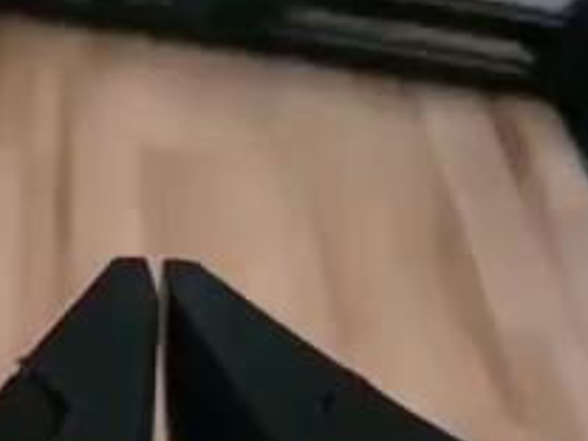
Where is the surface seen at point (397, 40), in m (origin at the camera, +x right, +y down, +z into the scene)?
(0.058, -0.108, 0.570)

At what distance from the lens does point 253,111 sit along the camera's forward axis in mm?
512

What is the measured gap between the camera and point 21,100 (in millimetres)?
452

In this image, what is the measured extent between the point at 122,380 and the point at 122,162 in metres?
0.390

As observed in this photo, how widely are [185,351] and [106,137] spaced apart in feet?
1.272

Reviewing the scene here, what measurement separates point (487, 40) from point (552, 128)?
67 millimetres

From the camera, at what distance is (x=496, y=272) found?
1.665 feet

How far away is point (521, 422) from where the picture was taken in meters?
0.455

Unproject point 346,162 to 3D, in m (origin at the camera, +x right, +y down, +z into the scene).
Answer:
(0.025, -0.032, 0.515)

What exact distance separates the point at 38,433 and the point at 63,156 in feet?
1.289

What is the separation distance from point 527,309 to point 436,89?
152 mm

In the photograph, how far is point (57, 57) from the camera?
480 millimetres

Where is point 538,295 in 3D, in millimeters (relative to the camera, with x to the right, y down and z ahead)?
(118, 36, 509)

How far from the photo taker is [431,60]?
1.881ft

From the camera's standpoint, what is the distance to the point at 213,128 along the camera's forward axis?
0.493 metres

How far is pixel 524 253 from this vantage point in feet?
1.722

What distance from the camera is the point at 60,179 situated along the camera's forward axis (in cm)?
43.3

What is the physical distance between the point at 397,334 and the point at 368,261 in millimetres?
41
